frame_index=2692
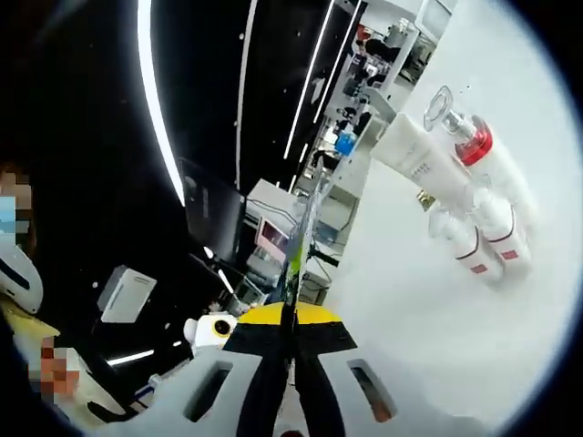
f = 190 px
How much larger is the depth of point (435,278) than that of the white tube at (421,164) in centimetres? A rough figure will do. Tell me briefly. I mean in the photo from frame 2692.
by 8 cm
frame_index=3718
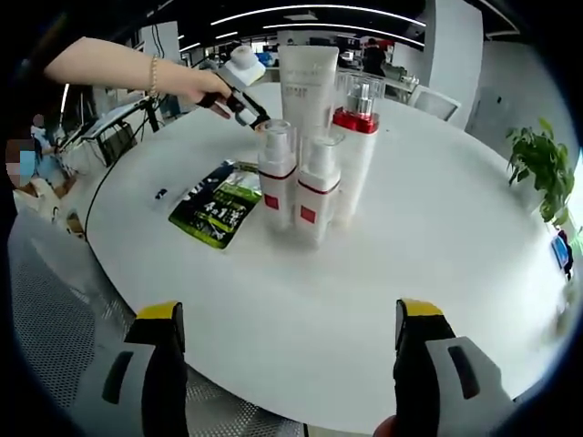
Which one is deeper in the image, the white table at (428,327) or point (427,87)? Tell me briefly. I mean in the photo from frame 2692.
I think point (427,87).
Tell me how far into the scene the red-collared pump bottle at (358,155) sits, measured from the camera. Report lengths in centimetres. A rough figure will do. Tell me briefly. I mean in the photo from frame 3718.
The camera is 15 cm from the red-collared pump bottle at (358,155).
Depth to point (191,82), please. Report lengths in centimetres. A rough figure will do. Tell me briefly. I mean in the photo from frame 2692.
It's about 172 cm away.
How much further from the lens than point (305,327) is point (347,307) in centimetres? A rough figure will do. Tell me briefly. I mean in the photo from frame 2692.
It's 37 cm farther away.
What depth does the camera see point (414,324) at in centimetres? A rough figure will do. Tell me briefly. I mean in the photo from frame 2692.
Point (414,324) sits about 20 cm away.
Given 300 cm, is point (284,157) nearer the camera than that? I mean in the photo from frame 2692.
No.
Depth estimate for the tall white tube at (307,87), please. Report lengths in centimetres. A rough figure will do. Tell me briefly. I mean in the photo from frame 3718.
14 cm from the camera.
